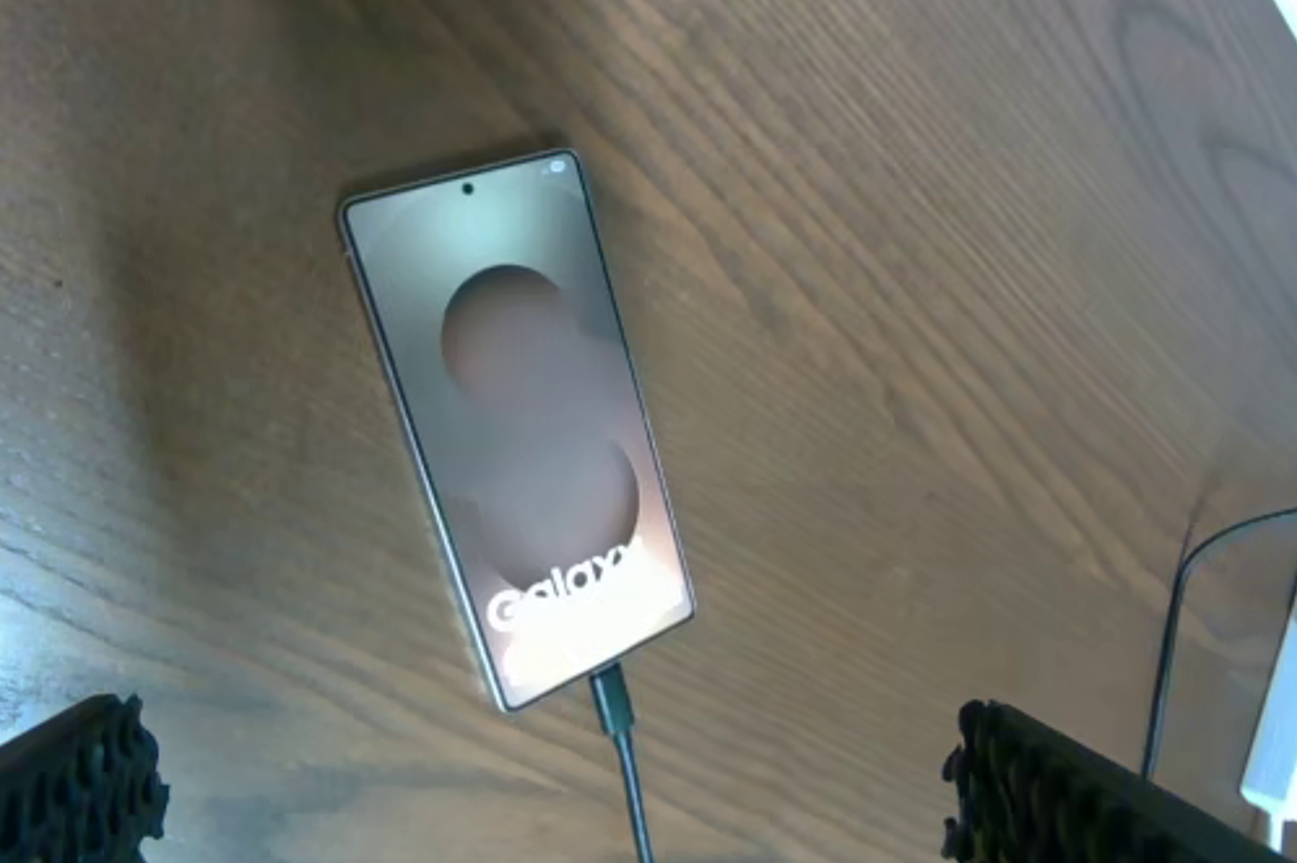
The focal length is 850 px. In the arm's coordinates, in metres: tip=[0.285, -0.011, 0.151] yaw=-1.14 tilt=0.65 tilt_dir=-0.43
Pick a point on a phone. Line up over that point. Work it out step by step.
Phone: pixel (471, 243)
Spot straight below the gripper: (274, 542)
Error right in the image ≈ 0.053 m
Error up in the image ≈ 0.086 m
Image right, in the arm's axes = (cos(yaw), sin(yaw)) = (cos(-1.14), sin(-1.14)) = (0.418, -0.909)
Image up, in the arm's axes = (-sin(yaw), cos(yaw)) = (0.909, 0.418)
Move = error right * image right + error up * image up = 0.053 * (0.418, -0.909) + 0.086 * (0.909, 0.418) = (0.100, -0.012) m
Goal = tip + move = (0.285, -0.011) + (0.100, -0.012) = (0.385, -0.023) m
Length of the move = sqrt(0.100^2 + (-0.012)^2) = 0.101 m
Lined up to begin with (within 0.02 m)? 0.101 >= 0.02, so no
